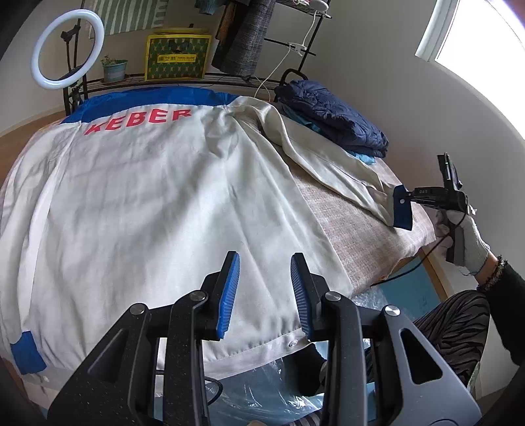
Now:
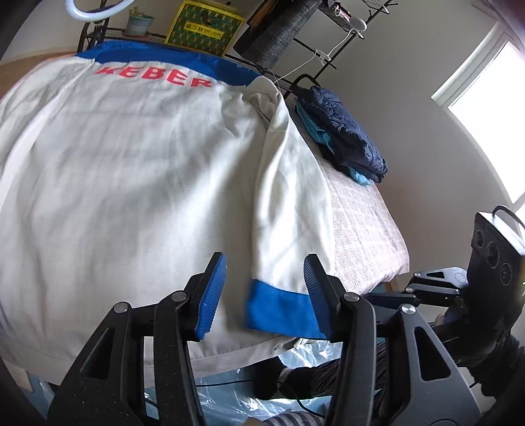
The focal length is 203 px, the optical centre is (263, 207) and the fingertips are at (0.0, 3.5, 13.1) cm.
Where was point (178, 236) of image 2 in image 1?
[178, 261]
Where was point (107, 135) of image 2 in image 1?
[107, 188]
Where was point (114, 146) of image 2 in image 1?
[115, 197]
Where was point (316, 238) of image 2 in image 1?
[319, 232]
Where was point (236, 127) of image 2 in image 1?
[218, 148]
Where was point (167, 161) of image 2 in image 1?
[161, 198]
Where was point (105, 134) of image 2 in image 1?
[106, 188]
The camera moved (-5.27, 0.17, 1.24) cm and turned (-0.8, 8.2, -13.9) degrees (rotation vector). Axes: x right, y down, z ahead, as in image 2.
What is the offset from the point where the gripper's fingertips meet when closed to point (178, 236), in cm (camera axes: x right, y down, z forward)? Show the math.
Match in image 1: (178, 261)
Lens distortion: too large to triangulate
Depth by eye ≈ 17.8 cm
Right of the camera ≈ -8.0 cm
Down from the camera ≈ 2.8 cm
From the fingertips = (right, down, depth) - fingertips = (-8.0, 2.8, 17.8) - (0.0, 3.5, 13.1) = (-8.0, -0.7, 4.7) cm
Between the fingers? no
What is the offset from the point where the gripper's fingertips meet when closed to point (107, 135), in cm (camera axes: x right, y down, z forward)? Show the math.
Match in image 1: (107, 188)
Lens distortion: noticeable, but triangulation still works here
Corrected for the turn = (107, 188) rotated by (0.8, -8.2, 13.9) degrees = (66, 137)
Shift in x = 66 - 107 = -41 px
Pixels from centre = 66 - 263 = -197 px
Depth = (focal length × move right - pixels from centre × move ahead) / shift = (203 × (-5.27) - (-197) × 1.24) / (-41) = (-1069.81 - (-244.28)) / (-41) = -825.53 / (-41) = 20.1 cm
Right of the camera ≈ -21.3 cm
Down from the camera ≈ -9.9 cm
From the fingertips = (right, down, depth) - fingertips = (-21.3, -9.9, 20.1) - (0.0, 3.5, 13.1) = (-21.3, -13.4, 7.0) cm
Between the fingers? no
